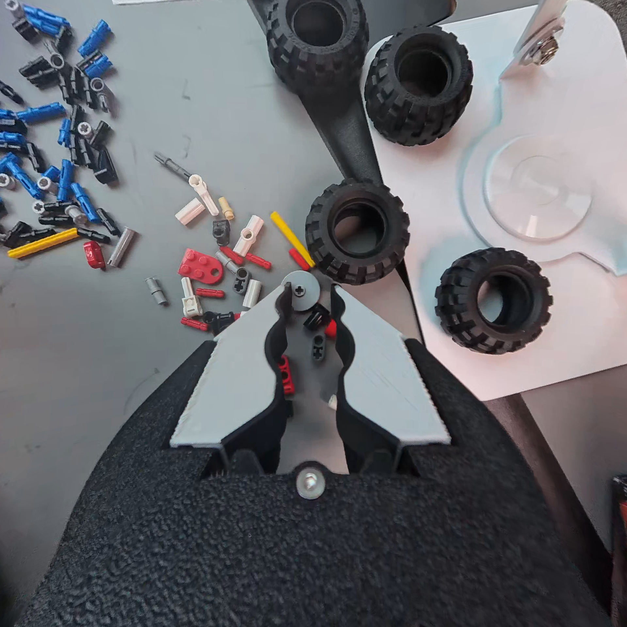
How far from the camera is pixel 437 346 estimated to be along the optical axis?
0.15 metres

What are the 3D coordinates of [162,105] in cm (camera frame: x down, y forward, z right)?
(-12.5, 15.9, -9.1)

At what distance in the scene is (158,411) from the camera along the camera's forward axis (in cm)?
6.9

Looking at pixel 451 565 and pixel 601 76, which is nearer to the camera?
pixel 451 565

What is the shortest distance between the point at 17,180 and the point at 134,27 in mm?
115

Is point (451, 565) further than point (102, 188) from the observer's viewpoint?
No

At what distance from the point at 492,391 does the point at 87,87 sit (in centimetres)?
29.5

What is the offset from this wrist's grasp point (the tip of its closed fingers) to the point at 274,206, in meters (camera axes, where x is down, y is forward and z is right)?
(-0.050, 0.006, -0.024)

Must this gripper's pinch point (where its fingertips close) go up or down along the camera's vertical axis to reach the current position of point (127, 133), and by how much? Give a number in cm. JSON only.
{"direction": "up", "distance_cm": 9.3}

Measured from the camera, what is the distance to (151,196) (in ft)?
0.51

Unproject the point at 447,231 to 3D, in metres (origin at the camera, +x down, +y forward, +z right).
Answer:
(-0.049, 0.157, 0.080)

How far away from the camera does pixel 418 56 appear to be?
0.14m

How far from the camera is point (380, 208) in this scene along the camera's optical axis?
0.448 feet

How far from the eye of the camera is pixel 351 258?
0.441ft

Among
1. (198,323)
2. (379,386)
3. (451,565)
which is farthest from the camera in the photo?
(198,323)

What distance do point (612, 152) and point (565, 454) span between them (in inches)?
7.26

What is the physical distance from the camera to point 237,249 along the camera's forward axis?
0.490 ft

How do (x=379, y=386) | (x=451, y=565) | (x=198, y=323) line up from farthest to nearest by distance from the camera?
(x=198, y=323)
(x=379, y=386)
(x=451, y=565)

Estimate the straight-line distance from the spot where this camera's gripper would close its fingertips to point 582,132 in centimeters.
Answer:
18.7

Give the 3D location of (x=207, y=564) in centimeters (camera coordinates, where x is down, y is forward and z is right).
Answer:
(4.0, 4.2, -1.7)

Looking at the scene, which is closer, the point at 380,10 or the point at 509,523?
the point at 509,523

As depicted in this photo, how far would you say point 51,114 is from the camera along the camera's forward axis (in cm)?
15.4

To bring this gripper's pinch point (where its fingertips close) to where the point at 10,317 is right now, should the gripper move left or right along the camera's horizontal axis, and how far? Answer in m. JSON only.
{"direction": "left", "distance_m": 0.174}

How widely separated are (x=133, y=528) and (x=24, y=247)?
183mm

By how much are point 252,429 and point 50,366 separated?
0.527 feet

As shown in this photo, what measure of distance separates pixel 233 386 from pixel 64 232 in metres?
0.15

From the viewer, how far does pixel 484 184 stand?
154 mm
